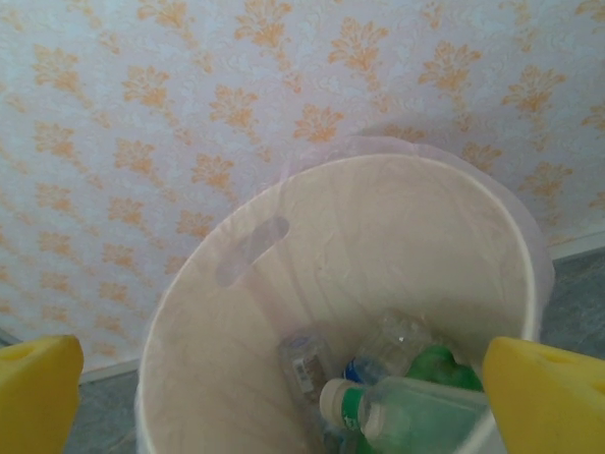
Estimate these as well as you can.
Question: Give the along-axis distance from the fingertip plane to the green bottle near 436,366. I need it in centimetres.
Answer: 19.7

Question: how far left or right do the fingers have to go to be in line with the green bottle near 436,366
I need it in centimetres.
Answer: right by 14.2

